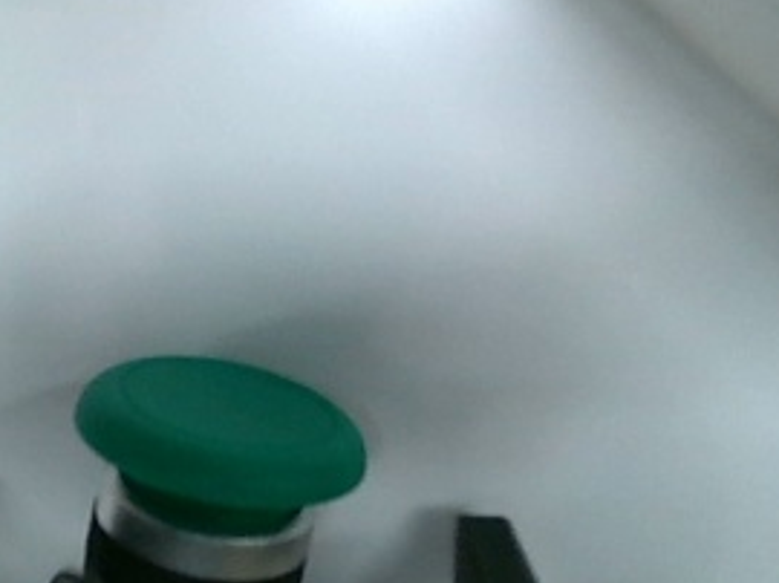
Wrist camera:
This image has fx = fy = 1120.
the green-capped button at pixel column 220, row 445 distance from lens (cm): 14
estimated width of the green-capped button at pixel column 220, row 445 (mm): 36
